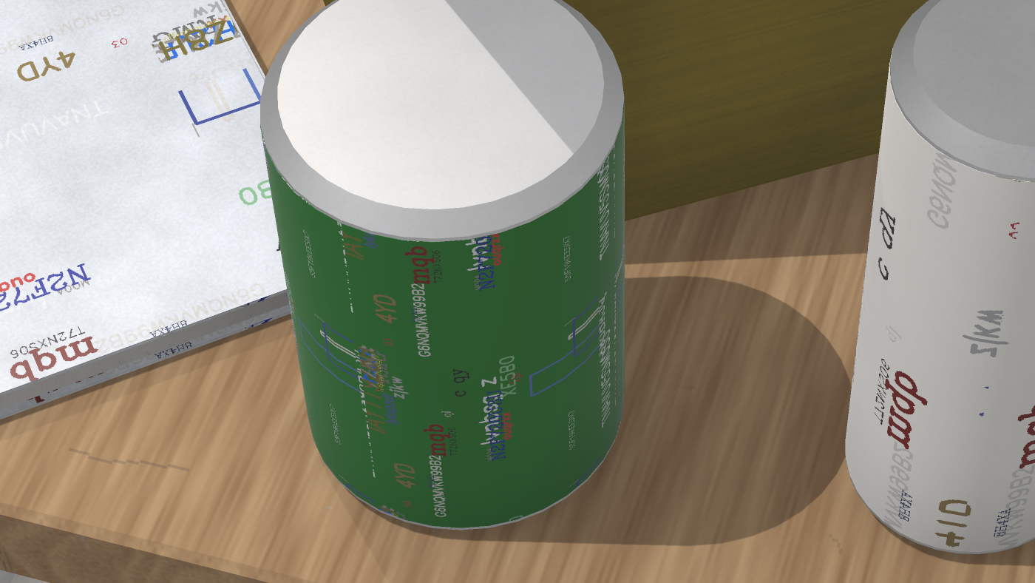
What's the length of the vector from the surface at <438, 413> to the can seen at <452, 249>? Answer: 54 mm
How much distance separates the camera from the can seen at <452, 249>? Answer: 495 mm
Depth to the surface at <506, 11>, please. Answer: 525 mm
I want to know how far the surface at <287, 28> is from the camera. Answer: 679 mm
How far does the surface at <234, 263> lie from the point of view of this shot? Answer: 616 mm
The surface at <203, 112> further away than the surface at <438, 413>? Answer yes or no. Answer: yes
